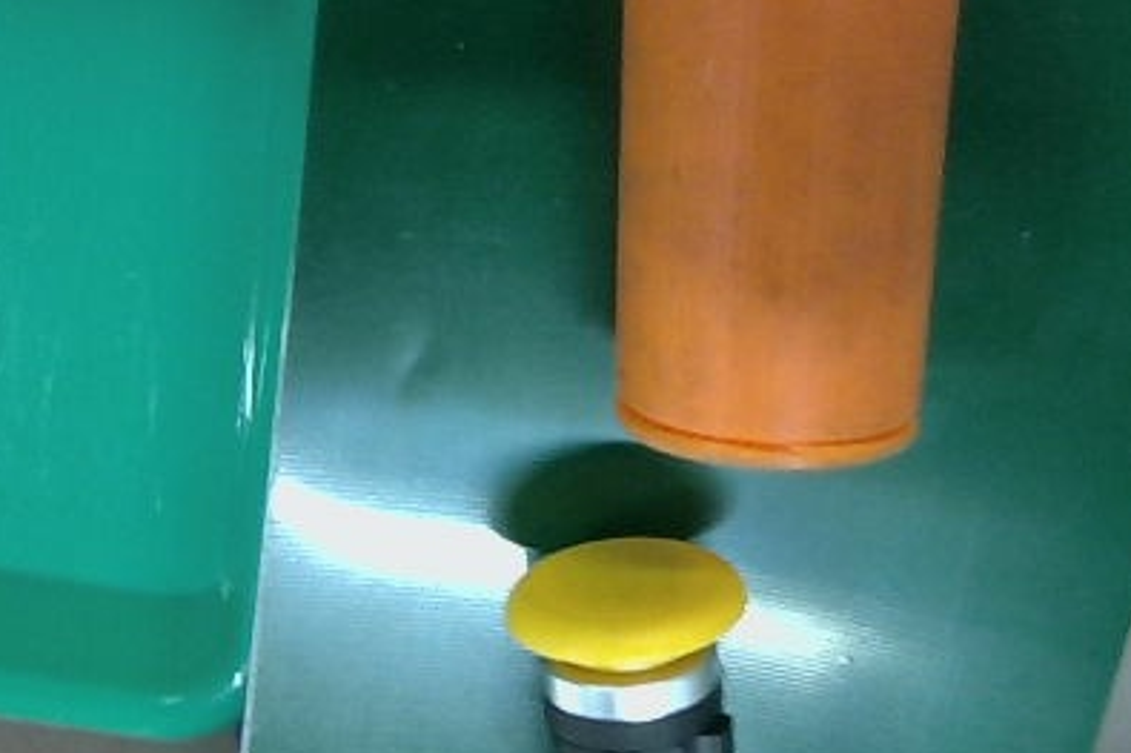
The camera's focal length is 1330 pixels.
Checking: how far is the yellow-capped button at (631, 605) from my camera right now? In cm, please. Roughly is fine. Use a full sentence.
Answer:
In camera coordinates, the yellow-capped button at (631, 605) has a depth of 21 cm.
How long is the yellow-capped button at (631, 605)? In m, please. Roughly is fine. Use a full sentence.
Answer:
In the real world, the longest dimension of the yellow-capped button at (631, 605) is about 0.04 m.
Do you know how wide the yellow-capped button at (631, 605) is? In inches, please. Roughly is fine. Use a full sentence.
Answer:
The width across the yellow-capped button at (631, 605) works out to 1 in.
